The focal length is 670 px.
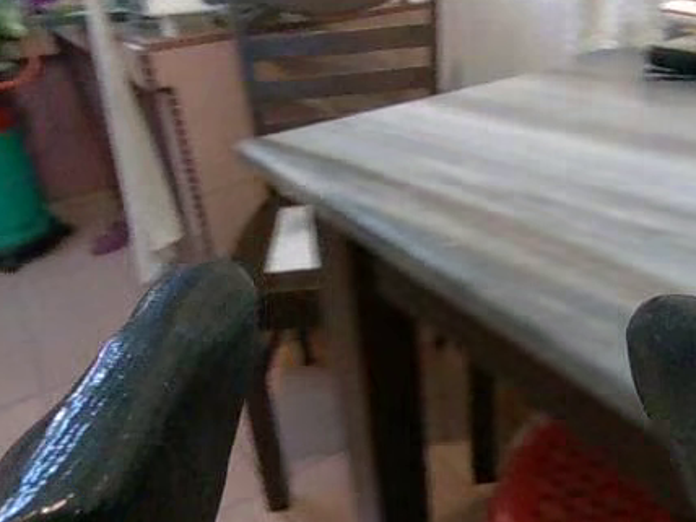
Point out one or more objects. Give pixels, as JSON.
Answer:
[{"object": "dark wooden chair", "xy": [339, 69]}]

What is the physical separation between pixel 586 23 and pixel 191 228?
874 millimetres

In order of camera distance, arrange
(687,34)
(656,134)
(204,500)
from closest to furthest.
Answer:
(204,500), (656,134), (687,34)

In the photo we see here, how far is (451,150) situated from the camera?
0.472 metres

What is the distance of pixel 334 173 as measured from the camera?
18.00 inches

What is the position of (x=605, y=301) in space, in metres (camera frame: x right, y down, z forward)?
(0.110, 0.017, 0.273)

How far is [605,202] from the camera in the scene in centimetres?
36.4

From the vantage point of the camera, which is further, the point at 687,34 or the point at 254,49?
the point at 254,49

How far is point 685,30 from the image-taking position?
0.606 meters

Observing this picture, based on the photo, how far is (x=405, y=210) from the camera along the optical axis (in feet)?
1.263

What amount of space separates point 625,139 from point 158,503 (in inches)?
18.19

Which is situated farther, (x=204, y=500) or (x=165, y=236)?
(x=165, y=236)

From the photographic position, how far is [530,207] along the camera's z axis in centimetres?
36.7

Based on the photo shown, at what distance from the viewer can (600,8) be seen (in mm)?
938

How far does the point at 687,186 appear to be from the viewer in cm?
37.3

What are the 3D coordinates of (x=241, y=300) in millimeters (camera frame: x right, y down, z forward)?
(-15, 5, 95)

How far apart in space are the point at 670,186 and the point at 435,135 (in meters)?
0.186

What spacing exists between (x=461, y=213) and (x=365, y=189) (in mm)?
75
